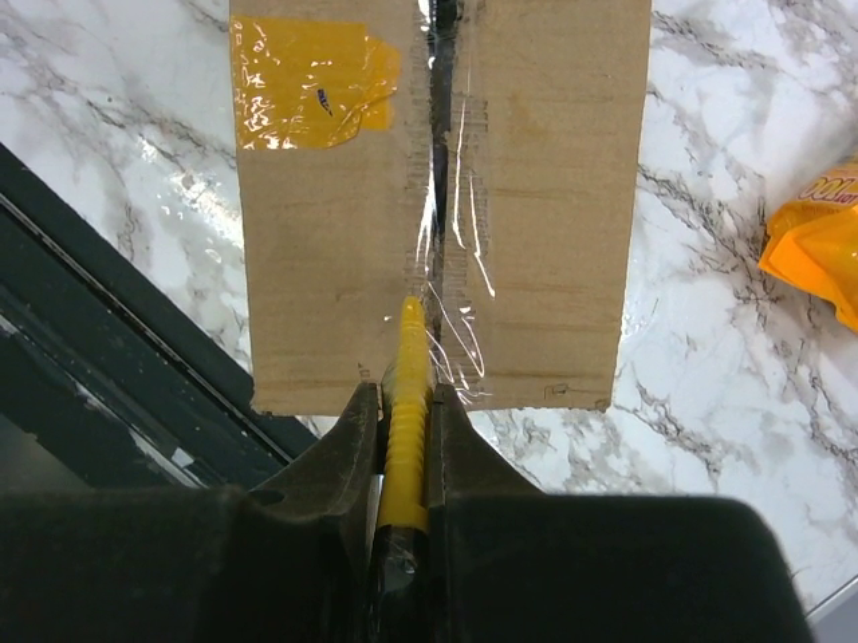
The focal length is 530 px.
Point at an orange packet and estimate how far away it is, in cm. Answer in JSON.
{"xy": [821, 241], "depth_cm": 33.0}
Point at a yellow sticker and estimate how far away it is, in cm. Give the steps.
Location: (311, 81)
Endpoints: (235, 83), (397, 83)
Size in the image = 397 - 235 = 162 px
Physical size ≈ 6.1 cm
Distance from the camera = focal length · physical size / size in the image = 530 · 6.1 / 162 = 20.0 cm
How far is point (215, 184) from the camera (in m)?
0.379
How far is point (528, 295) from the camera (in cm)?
21.2
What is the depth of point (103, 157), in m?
0.376
